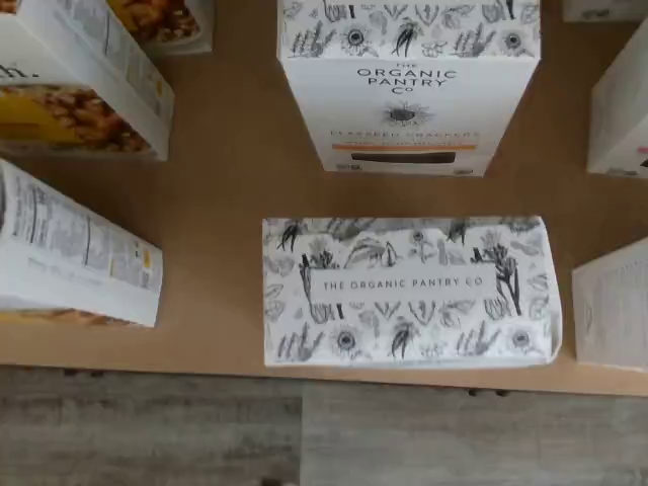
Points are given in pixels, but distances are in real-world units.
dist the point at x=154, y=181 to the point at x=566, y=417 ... 0.371 m
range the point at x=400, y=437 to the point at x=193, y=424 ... 0.170 m
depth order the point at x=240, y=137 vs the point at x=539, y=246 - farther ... The point at x=240, y=137
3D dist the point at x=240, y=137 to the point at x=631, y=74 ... 0.272 m
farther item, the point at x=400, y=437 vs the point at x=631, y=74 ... The point at x=400, y=437
